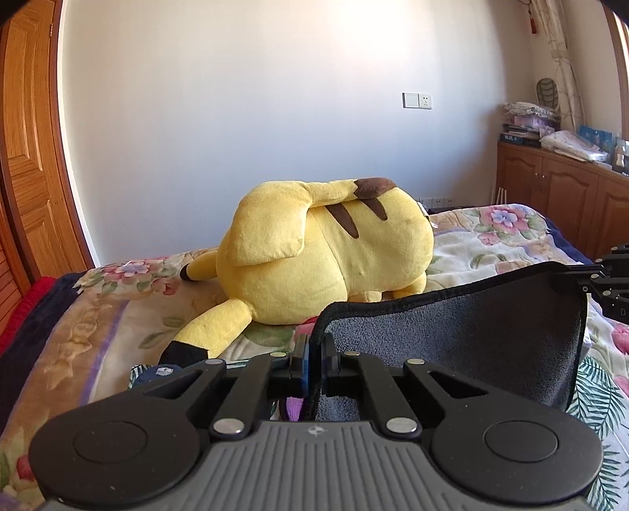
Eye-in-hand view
Which one is deeper in the image, pixel (227, 139) or pixel (455, 439)? Tell me briefly. That's pixel (227, 139).
Please report the distance between the lens and the bed at (79, 315). Answer in centimetres. Tell me briefly. Somewhere near 43.0 cm.
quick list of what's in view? plush toy, bed, grey cloth, gripper, wooden door, wooden cabinet, wall switch, curtain
How much distance separates the camera from pixel (303, 33)? Answer in centimetres. Tell me briefly. Estimated at 101.6 cm.
Which is closer to the camera if you compare pixel (139, 104) and pixel (516, 323)? Tell me briefly. Pixel (516, 323) is nearer the lens.
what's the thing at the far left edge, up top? It's a wooden door.
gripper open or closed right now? mostly closed, on a cloth
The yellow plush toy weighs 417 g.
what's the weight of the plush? 417 g
